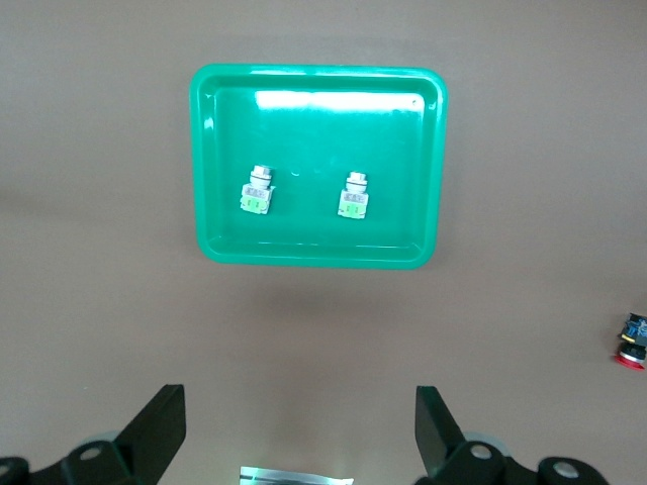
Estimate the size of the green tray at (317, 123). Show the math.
Physical span ≈ 32.9 cm
Edges: (194, 163), (441, 169)
Span in pixels = √((441 - 194)² + (169 - 163)²) = 247 px
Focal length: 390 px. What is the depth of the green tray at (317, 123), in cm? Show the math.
Depth = focal length · physical span / span in pixels = 390 · 32.9 / 247 = 51.9 cm
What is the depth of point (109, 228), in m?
0.58
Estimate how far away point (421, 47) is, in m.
0.51
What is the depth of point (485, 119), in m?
0.53
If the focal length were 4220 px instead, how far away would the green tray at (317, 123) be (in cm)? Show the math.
Depth = focal length · physical span / span in pixels = 4220 · 32.9 / 247 = 562.1 cm
